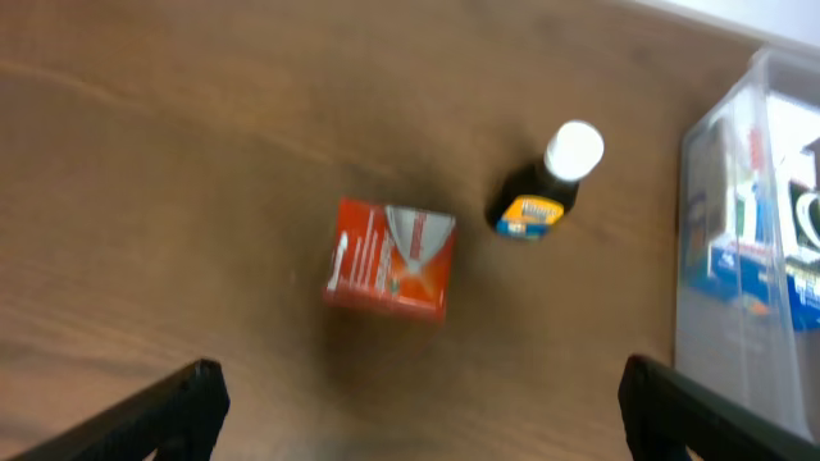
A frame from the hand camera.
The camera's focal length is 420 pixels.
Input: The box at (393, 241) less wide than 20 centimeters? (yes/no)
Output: yes
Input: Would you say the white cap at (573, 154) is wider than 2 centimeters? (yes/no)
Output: yes
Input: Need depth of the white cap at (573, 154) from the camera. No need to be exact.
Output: 25 centimeters
